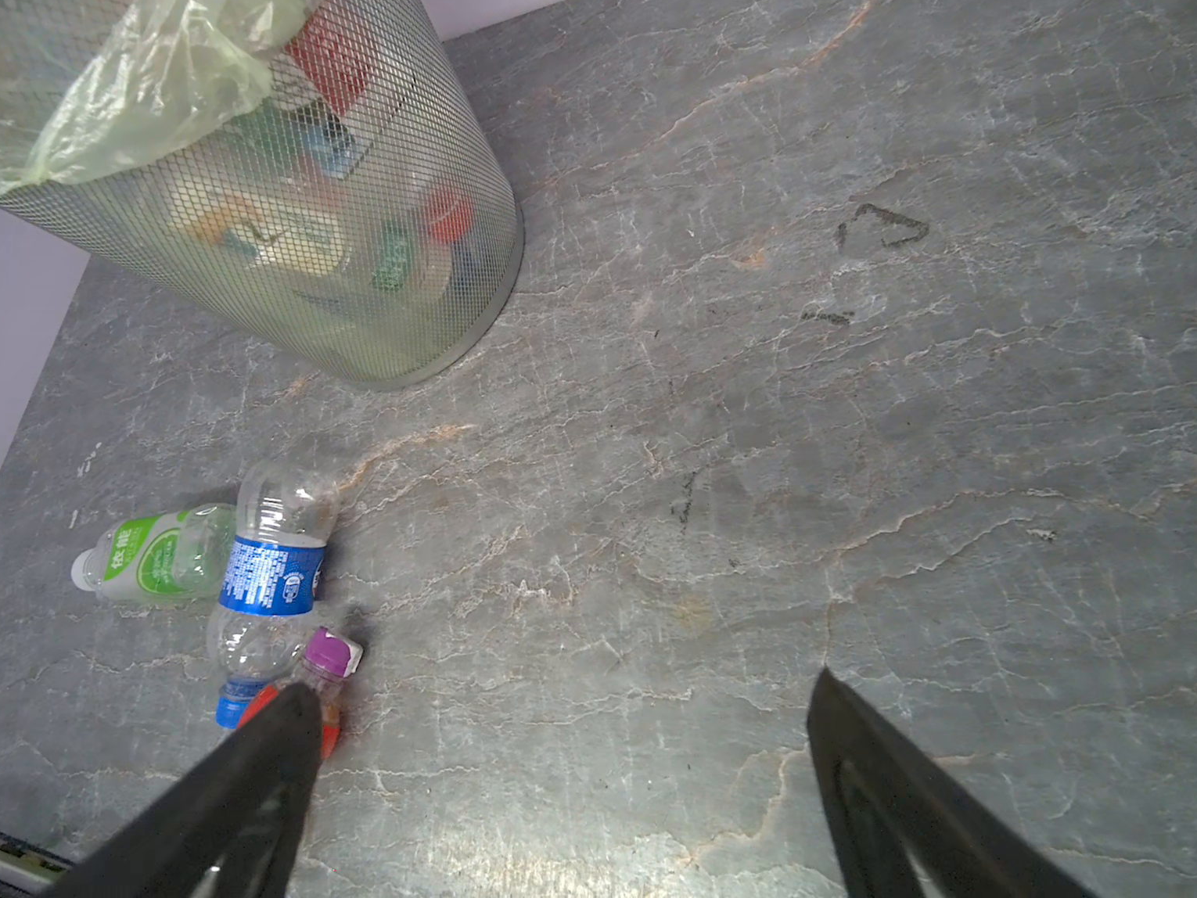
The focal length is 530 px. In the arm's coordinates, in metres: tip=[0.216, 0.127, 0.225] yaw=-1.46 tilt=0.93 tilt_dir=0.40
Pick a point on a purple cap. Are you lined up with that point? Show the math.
Purple cap: at (333, 655)
Where the gripper would land if lowered straight down: (703, 672)
Error right in the picture: about -0.220 m
Error up in the picture: about 0.010 m
Picture right, in the arm's axes = (cos(yaw), sin(yaw)) = (cos(-1.46), sin(-1.46)) = (0.111, -0.994)
Picture up, in the arm's axes = (-sin(yaw), cos(yaw)) = (0.994, 0.111)
Move = error right * picture right + error up * picture up = -0.220 * (0.111, -0.994) + 0.010 * (0.994, 0.111) = (-0.014, 0.220) m
Goal = tip + move = (0.216, 0.127) + (-0.014, 0.220) = (0.202, 0.347) m
Length of the move = sqrt((-0.014)^2 + 0.220^2) = 0.220 m
Lined up (within 0.02 m)? 0.220 >= 0.02, so no
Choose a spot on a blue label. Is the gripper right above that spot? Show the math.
Blue label: at (271, 573)
Where the gripper would land if lowered straight down: (703, 672)
Error right in the picture: about -0.258 m
Error up in the picture: about 0.055 m
Picture right, in the arm's axes = (cos(yaw), sin(yaw)) = (cos(-1.46), sin(-1.46)) = (0.111, -0.994)
Picture up, in the arm's axes = (-sin(yaw), cos(yaw)) = (0.994, 0.111)
Move = error right * picture right + error up * picture up = -0.258 * (0.111, -0.994) + 0.055 * (0.994, 0.111) = (0.026, 0.263) m
Goal = tip + move = (0.216, 0.127) + (0.026, 0.263) = (0.242, 0.390) m
Length of the move = sqrt(0.026^2 + 0.263^2) = 0.264 m
Lined up (within 0.02 m)? 0.264 >= 0.02, so no
